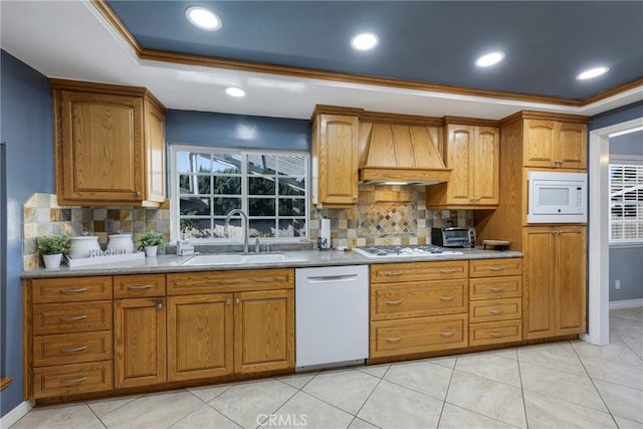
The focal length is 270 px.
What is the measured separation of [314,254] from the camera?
2.57 metres

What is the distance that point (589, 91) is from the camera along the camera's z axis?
2.40m

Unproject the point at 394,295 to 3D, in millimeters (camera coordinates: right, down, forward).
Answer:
(622, 695, 2346)

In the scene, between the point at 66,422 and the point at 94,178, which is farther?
the point at 94,178

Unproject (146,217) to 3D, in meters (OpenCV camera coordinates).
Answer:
(-1.64, 0.03, 2.56)

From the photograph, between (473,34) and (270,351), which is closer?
(473,34)

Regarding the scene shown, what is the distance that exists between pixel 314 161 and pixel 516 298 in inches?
92.4

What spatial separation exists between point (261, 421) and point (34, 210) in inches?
81.8

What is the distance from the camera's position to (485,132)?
113 inches

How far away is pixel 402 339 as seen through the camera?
92.9 inches

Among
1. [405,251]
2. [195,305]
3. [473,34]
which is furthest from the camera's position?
[405,251]

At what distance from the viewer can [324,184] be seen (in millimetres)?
2508

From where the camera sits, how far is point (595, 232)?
2.71 meters

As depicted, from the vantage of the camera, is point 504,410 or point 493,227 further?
point 493,227

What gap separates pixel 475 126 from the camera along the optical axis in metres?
2.85

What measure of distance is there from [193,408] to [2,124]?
84.0 inches

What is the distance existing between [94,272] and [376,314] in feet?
6.84

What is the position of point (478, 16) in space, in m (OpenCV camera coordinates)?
(0.85, -1.07, 1.48)

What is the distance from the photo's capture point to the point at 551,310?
270 cm

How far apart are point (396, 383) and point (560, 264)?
2.06m

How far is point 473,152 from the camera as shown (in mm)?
2842

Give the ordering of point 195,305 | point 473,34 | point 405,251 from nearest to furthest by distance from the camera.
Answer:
point 473,34 < point 195,305 < point 405,251

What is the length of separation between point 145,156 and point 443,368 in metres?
3.00
